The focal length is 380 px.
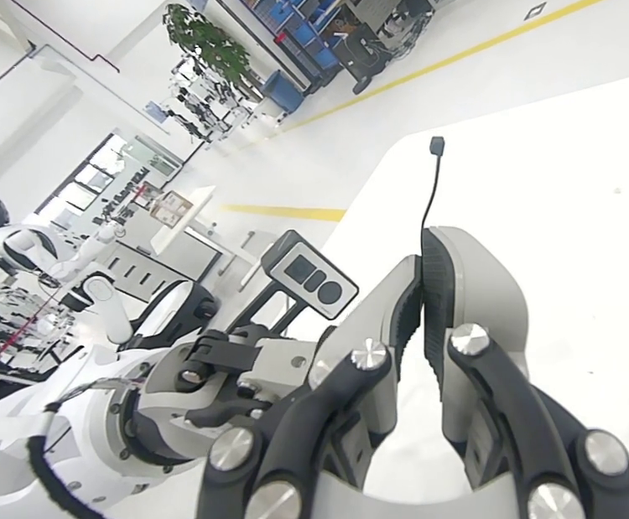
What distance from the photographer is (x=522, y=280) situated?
1.100 feet

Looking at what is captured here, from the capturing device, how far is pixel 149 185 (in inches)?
234.68

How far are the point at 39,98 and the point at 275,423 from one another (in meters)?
7.149

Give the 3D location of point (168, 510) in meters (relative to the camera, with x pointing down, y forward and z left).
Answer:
(1.216, 2.130, 0.649)

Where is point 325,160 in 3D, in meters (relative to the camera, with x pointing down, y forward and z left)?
(-0.863, 3.327, -0.135)

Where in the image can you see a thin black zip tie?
[438, 147]

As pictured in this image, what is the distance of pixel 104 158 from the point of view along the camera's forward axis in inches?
237.92

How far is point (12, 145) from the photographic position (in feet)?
19.669

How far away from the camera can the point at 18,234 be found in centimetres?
262.0

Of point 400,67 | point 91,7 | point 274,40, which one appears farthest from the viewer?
point 91,7

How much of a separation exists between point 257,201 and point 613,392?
3975mm

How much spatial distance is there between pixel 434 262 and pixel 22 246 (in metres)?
2.939

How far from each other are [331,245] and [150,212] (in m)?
2.503

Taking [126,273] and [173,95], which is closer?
[126,273]

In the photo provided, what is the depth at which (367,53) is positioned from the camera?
359.8 centimetres

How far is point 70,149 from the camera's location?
6099 millimetres

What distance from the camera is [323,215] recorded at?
2.674 m

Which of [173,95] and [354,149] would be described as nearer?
[354,149]
